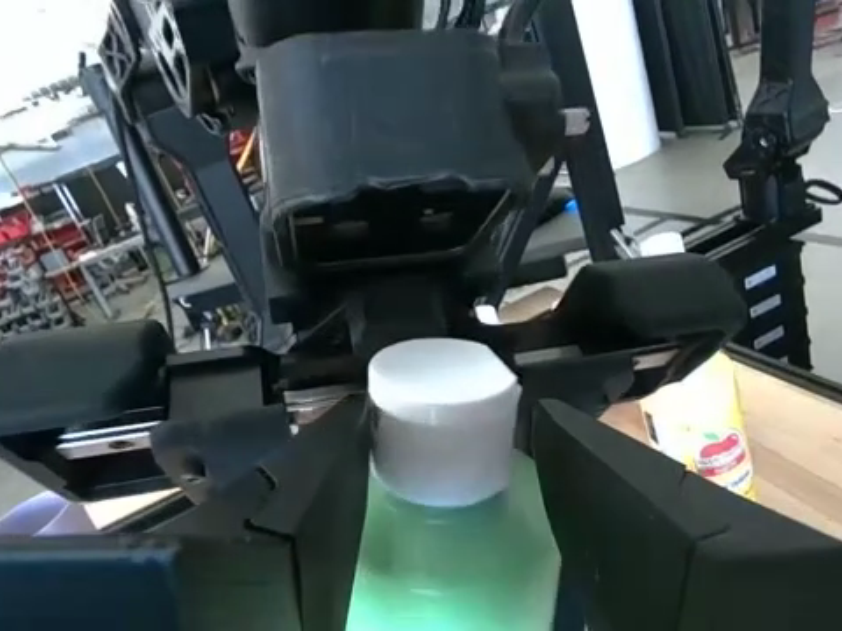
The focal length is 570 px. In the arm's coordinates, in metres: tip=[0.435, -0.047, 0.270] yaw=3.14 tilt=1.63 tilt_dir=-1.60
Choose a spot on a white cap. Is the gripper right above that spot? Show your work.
White cap: pixel (444, 391)
Where the gripper would land: (454, 419)
Gap right in the image ~ 0.002 m
Gap up in the image ~ -0.009 m, ignoring height (the point only appears above the landing spot because of the viewpoint)
Image right, in the arm's axes = (cos(yaw), sin(yaw)) = (cos(3.14), sin(3.14)) = (-1.000, 0.002)
Image up, in the arm's axes = (-sin(yaw), cos(yaw)) = (-0.002, -1.000)
Move = gap right * image right + gap up * image up = 0.002 * (-1.000, 0.002) + (-0.009) * (-0.002, -1.000) = (-0.002, 0.009) m
New position = tip + move = (0.435, -0.047) + (-0.002, 0.009) = (0.433, -0.038) m
Length of the move = sqrt((-0.002)**2 + 0.009**2) = 0.009 m
Lined up (within 0.02 m)? 0.009 < 0.02, so yes
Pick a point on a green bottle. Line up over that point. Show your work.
Green bottle: pixel (460, 554)
Where the gripper would land: (454, 419)
Gap right in the image ~ -0.006 m
Gap up in the image ~ -0.017 m
Image right, in the arm's axes = (cos(yaw), sin(yaw)) = (cos(3.14), sin(3.14)) = (-1.000, 0.002)
Image up, in the arm's axes = (-sin(yaw), cos(yaw)) = (-0.002, -1.000)
Move = gap right * image right + gap up * image up = -0.006 * (-1.000, 0.002) + (-0.017) * (-0.002, -1.000) = (0.006, 0.017) m
New position = tip + move = (0.435, -0.047) + (0.006, 0.017) = (0.441, -0.030) m
Length of the move = sqrt(0.006**2 + 0.017**2) = 0.018 m
Lined up before the move (within 0.02 m)? 0.018 < 0.02, so yes
